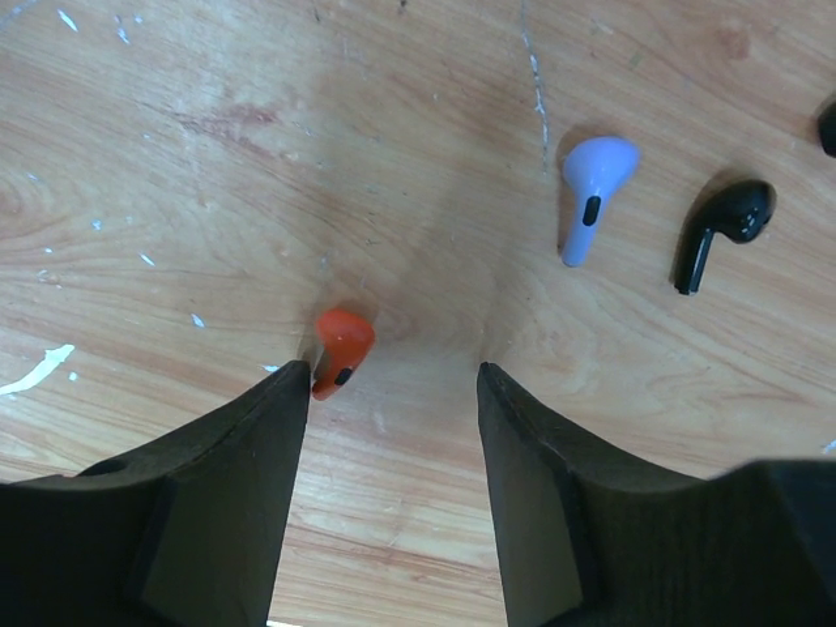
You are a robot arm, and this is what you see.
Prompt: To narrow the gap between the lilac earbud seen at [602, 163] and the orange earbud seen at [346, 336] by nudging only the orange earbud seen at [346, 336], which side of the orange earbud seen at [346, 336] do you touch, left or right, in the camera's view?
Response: left

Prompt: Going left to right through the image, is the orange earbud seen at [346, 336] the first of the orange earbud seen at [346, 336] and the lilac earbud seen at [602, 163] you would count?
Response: yes

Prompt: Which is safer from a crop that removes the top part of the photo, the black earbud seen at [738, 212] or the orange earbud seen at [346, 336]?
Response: the orange earbud

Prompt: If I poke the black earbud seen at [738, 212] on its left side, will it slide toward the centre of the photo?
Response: no

